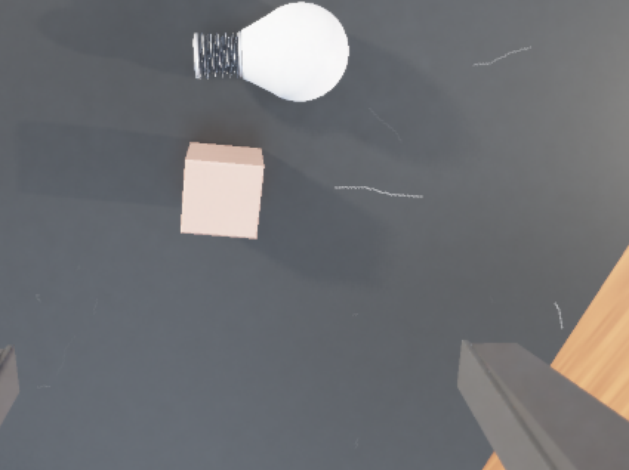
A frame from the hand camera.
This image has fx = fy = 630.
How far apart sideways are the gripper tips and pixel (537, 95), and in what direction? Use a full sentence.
Laterally, pixel (537, 95) lies away from the gripper tips by 9.9 centimeters to the right.

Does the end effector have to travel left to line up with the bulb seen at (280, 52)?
no

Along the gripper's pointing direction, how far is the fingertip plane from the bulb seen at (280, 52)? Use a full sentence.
Projected onto the approach axis, the distance from the fingertips to the bulb seen at (280, 52) comes to 9.7 centimeters.

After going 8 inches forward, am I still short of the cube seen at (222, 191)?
no

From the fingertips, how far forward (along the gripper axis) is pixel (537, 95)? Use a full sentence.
Depth-wise, along the approach, pixel (537, 95) lies in front of the fingers by 12.4 centimeters.

